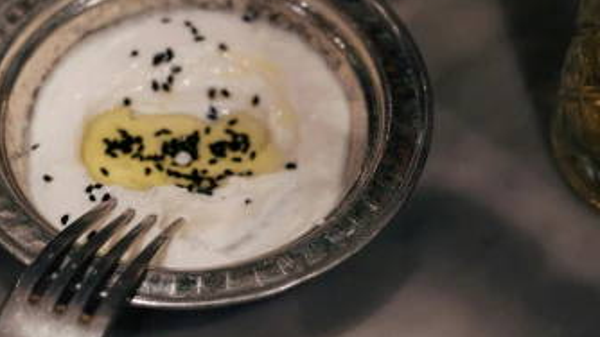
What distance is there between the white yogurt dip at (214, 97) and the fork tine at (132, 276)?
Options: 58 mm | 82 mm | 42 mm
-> 82 mm
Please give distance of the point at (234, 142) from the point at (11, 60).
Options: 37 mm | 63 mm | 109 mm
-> 63 mm
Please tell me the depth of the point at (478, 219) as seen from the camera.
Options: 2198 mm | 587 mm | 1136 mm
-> 587 mm
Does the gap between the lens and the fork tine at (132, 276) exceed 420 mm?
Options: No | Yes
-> Yes
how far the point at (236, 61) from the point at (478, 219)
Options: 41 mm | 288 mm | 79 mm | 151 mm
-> 79 mm
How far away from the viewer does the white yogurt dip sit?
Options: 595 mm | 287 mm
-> 595 mm
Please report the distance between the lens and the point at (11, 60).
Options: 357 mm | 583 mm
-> 583 mm
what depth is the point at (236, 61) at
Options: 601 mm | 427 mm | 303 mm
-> 601 mm
